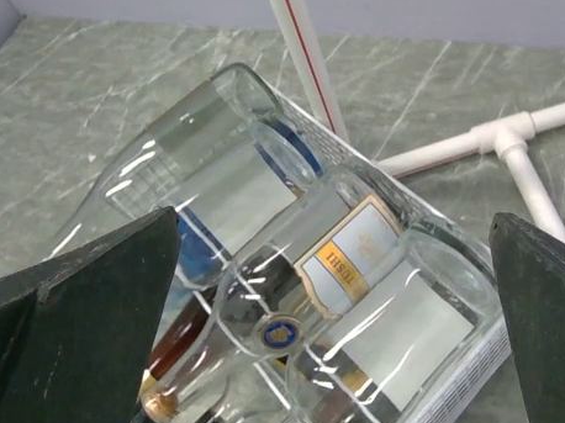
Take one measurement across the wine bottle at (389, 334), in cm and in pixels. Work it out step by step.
True size ~ 7.7 cm
Edge pixels: (355, 305), (439, 377)
Size in pixels = sqrt((439 - 355)**2 + (377 - 305)**2) = 111 px
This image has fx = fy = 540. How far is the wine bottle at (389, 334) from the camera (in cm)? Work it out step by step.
Distance = focal length * true size / size in pixels = 540 * 7.7 / 111 = 37.5 cm
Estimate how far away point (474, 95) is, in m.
0.690
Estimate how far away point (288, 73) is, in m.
0.772
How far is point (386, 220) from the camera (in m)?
0.408
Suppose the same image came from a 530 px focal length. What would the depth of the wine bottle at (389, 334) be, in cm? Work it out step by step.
Distance = focal length * true size / size in pixels = 530 * 7.7 / 111 = 36.8 cm
